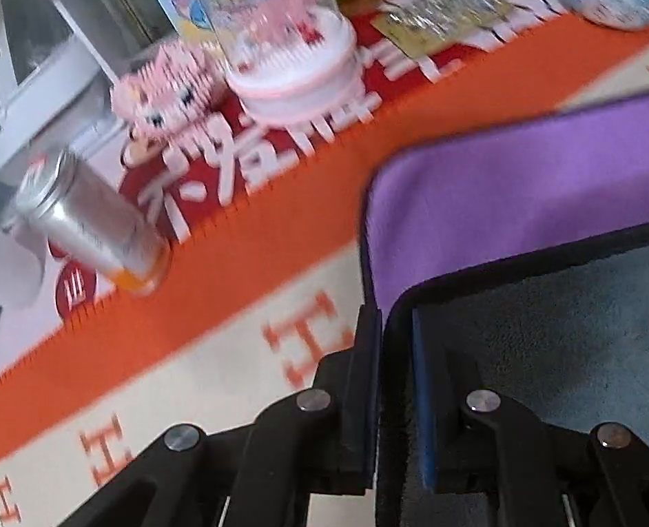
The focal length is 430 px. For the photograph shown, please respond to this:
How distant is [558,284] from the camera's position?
14.4 cm

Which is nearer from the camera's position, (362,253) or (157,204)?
(362,253)

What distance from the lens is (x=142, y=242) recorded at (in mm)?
269

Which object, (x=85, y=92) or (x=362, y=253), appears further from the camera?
(x=85, y=92)

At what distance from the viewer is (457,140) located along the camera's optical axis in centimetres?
25.7

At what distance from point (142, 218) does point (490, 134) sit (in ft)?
0.789

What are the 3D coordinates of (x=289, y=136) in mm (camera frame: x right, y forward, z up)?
(-28, 310, 94)

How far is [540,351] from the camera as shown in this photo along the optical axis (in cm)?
14.6

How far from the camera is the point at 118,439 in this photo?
254mm

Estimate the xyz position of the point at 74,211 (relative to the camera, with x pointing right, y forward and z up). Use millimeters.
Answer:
(-150, 220, 25)

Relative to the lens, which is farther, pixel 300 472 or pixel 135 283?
pixel 135 283

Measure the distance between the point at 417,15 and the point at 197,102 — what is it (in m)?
0.206

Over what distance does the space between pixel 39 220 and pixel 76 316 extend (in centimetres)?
12.0

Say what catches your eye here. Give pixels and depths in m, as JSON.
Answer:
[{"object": "pink domed toy", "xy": [280, 20], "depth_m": 0.265}, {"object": "metal can", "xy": [94, 227], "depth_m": 0.235}, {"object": "towel", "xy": [563, 186], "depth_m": 0.224}]

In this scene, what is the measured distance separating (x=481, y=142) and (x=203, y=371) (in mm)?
230

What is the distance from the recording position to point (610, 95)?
242 millimetres

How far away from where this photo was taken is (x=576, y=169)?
225 millimetres

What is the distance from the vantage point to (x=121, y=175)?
35.3 centimetres
